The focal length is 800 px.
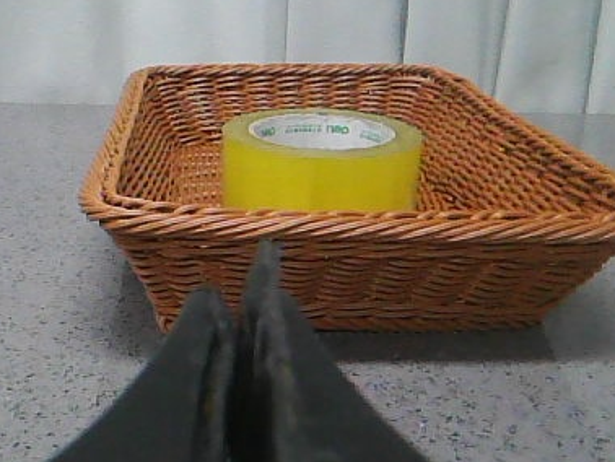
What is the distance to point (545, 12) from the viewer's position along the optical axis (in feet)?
2.580

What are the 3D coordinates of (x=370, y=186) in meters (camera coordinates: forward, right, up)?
(0.401, 0.031, 0.022)

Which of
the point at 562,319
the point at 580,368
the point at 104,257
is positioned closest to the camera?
the point at 580,368

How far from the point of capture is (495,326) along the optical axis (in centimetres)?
36.6

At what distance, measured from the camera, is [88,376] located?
0.316 metres

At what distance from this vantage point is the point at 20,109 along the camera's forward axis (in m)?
0.741

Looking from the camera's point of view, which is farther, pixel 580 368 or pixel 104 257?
pixel 104 257

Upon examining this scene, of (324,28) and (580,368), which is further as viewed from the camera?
(324,28)

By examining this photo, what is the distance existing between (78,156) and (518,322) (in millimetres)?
368

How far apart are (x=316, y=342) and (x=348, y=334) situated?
0.851 ft

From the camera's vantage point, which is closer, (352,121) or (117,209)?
(117,209)

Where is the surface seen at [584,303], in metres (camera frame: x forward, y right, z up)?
(0.404, 0.134, -0.034)

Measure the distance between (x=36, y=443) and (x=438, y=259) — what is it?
16.3 cm

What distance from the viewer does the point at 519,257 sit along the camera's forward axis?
12.69 inches

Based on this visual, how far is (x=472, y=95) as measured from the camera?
1.767ft

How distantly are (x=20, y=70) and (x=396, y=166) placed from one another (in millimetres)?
485

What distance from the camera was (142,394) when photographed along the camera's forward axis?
88mm

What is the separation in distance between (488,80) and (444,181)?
32.7cm

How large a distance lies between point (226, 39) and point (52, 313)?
1.486 feet

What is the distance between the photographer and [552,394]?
12.83 inches

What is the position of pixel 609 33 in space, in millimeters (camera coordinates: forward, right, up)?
(799, 295, 195)

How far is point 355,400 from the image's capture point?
0.089m

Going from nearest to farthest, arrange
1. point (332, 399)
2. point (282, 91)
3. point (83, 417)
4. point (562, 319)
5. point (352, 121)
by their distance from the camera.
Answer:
1. point (332, 399)
2. point (83, 417)
3. point (562, 319)
4. point (352, 121)
5. point (282, 91)
